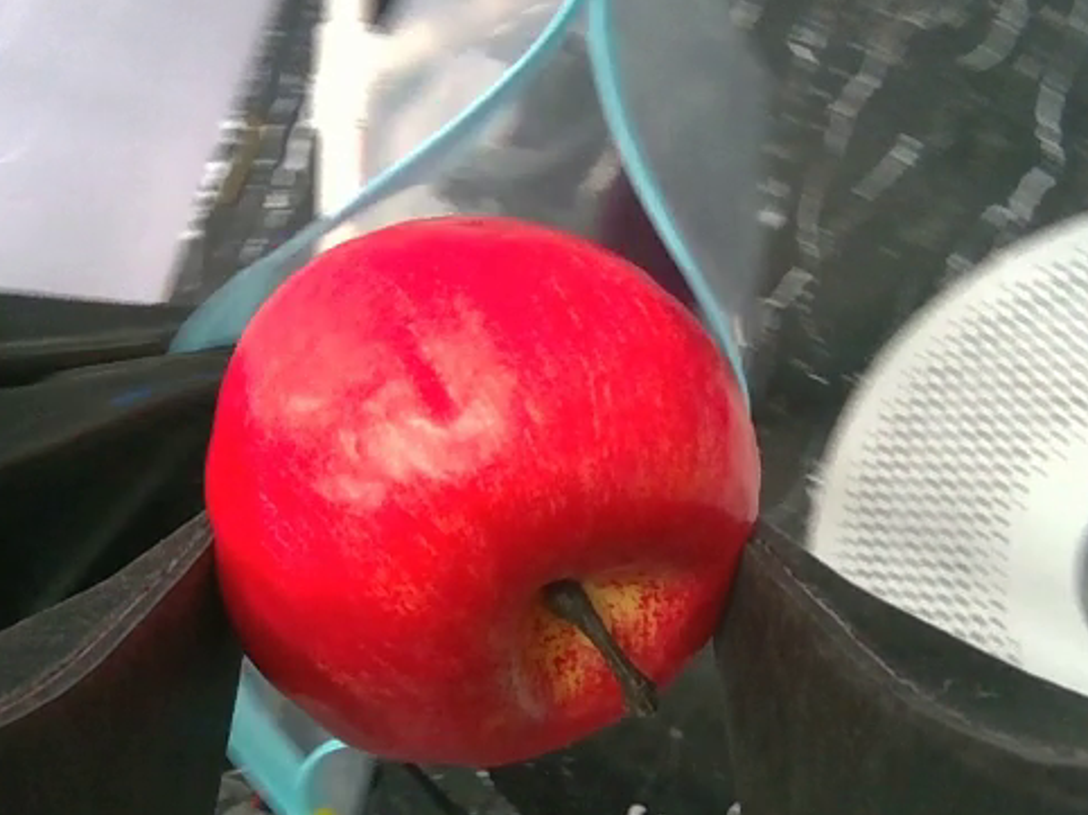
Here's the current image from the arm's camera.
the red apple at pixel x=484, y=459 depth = 10.4 centimetres
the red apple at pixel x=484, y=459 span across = 6.9 centimetres
